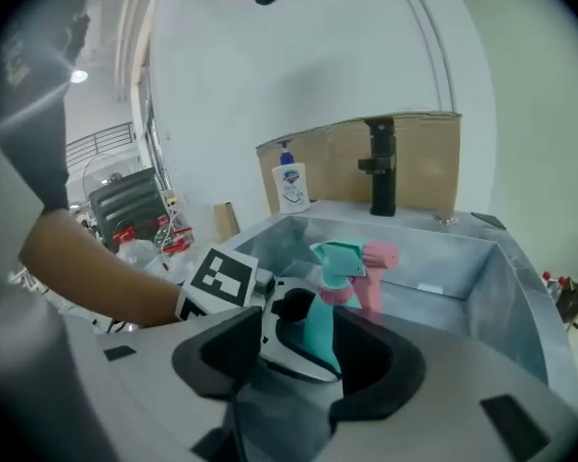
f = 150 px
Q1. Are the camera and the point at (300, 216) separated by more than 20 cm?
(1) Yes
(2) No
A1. 1

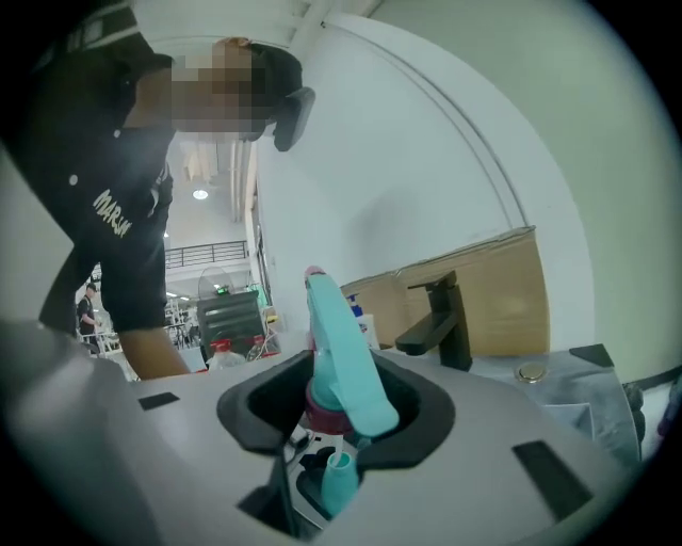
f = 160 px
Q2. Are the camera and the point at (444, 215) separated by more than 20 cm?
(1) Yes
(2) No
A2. 1

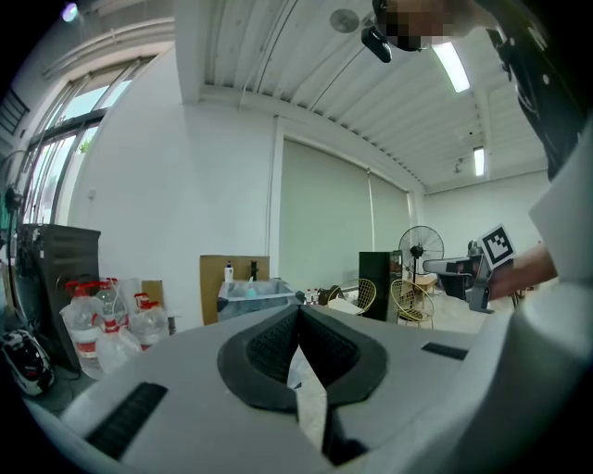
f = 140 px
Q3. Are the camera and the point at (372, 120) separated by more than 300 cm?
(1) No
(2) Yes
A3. 1

